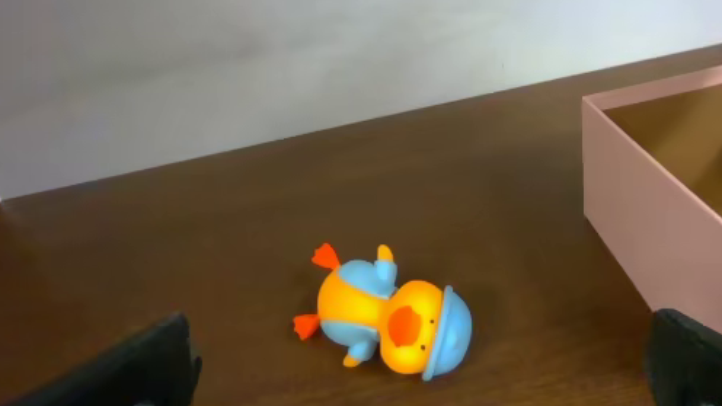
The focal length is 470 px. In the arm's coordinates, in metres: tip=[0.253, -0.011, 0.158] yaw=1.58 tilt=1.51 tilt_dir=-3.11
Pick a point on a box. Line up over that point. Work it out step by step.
Box: at (686, 221)
Going straight down, the gripper lands: below the picture
Gap right in the picture ≈ 0.115 m
Gap up in the picture ≈ 0.125 m
Picture right, in the arm's axes = (cos(yaw), sin(yaw)) = (cos(1.58), sin(1.58)) = (-0.009, 1.000)
Picture up, in the arm's axes = (-sin(yaw), cos(yaw)) = (-1.000, -0.009)
Move = gap right × picture right + gap up × picture up = 0.115 × (-0.009, 1.000) + 0.125 × (-1.000, -0.009) = (-0.126, 0.114) m
Goal = tip + move = (0.253, -0.011) + (-0.126, 0.114) = (0.127, 0.103) m
Length of the move = √((-0.126)² + 0.114²) = 0.170 m
Already lined up (within 0.02 m)? 0.170 ≥ 0.02, so no
